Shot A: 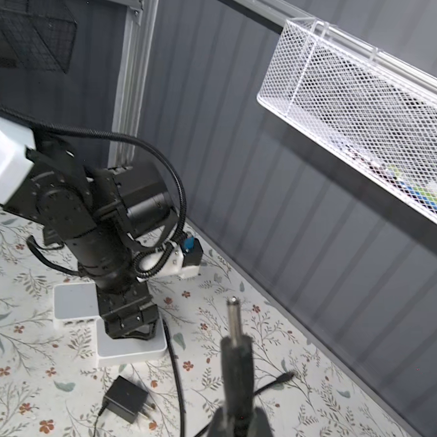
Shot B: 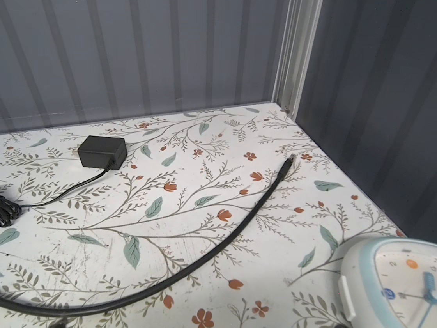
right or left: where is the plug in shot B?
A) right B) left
B)
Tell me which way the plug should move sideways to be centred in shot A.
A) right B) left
A)
